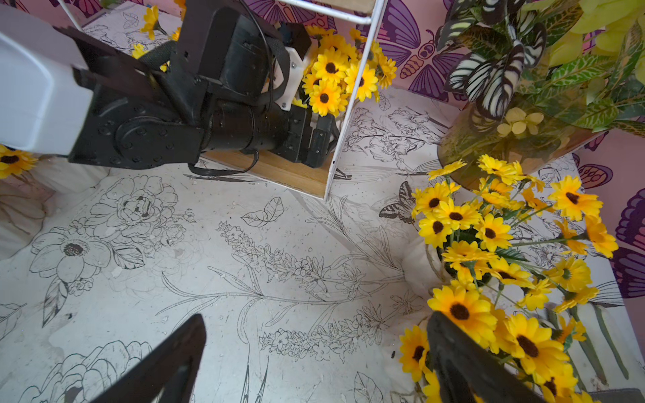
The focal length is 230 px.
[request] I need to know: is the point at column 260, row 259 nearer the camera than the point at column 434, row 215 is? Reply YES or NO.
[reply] NO
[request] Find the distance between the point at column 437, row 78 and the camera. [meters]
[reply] 0.532m
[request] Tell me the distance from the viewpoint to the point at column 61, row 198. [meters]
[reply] 0.319m
